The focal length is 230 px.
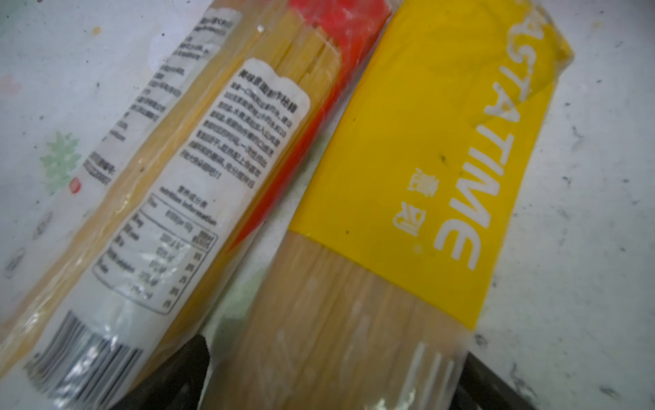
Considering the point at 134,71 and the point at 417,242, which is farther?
the point at 134,71

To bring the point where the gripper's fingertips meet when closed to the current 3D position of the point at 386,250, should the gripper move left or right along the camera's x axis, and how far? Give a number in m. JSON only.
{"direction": "right", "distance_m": 0.023}

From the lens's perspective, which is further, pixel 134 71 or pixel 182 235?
pixel 134 71

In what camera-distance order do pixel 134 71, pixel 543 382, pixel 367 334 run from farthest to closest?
pixel 134 71 > pixel 543 382 > pixel 367 334

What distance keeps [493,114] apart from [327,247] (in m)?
0.079

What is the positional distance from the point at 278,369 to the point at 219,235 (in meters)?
0.046

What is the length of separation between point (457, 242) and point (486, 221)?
0.53 inches

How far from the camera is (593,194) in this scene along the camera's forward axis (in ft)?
0.360

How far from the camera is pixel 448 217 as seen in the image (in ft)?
0.253

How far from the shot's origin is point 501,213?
8.0 cm

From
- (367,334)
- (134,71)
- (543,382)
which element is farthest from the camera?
(134,71)

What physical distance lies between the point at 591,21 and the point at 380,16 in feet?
0.412

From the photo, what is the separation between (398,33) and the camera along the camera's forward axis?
0.102 m

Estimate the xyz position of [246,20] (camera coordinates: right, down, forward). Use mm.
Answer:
(-33, -81, 102)

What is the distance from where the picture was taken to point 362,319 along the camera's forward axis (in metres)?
0.071

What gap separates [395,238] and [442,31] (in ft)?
0.286

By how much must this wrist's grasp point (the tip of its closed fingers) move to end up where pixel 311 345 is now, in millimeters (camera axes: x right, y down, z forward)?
(-2, -13, -24)

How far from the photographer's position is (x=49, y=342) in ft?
0.239

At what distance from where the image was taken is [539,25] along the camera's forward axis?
3.99 inches

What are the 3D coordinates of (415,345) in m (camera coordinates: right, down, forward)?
(0.028, 0.036, 0.069)

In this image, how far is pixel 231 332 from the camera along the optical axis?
103 mm

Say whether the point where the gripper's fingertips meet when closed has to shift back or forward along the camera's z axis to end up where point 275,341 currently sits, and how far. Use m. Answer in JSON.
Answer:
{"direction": "back", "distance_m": 0.020}

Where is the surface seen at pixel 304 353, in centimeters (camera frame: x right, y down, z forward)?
(-0.5, 3.9, 7.0)

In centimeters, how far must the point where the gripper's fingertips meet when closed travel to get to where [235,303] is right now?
4.2

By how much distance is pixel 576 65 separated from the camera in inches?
4.90

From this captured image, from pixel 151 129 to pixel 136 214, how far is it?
34 millimetres
